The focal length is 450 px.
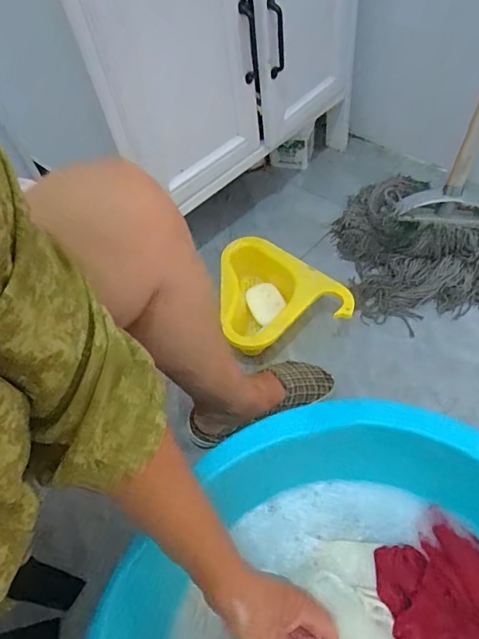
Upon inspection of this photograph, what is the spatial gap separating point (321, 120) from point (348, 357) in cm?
56.4

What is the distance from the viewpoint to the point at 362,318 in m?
0.79

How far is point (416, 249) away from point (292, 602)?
0.60m

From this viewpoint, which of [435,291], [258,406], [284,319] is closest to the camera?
[258,406]

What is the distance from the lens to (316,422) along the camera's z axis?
1.553 ft

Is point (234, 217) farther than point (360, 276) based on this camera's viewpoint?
Yes

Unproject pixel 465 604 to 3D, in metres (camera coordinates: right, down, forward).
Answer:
(0.235, 0.293, 0.466)

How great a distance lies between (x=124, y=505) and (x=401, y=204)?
0.69m

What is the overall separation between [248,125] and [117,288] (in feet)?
1.79

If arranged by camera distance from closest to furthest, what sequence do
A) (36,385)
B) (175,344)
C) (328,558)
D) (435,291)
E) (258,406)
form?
(36,385)
(175,344)
(328,558)
(258,406)
(435,291)

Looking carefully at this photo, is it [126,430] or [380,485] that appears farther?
[380,485]

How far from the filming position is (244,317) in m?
0.82

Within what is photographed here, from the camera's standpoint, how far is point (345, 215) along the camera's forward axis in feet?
2.93

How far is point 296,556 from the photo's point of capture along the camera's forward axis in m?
0.51

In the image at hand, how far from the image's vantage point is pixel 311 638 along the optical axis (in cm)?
43.8

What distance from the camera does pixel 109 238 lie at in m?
0.35

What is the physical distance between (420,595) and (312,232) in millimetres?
669

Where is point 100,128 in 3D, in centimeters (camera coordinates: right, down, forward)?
(-18.7, -25.9, 61.1)

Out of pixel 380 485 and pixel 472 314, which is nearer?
pixel 380 485

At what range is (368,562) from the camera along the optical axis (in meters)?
0.50

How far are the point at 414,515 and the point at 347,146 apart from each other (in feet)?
2.88

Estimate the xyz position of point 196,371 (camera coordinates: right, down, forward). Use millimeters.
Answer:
(-49, 59, 522)

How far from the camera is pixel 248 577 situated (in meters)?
0.39
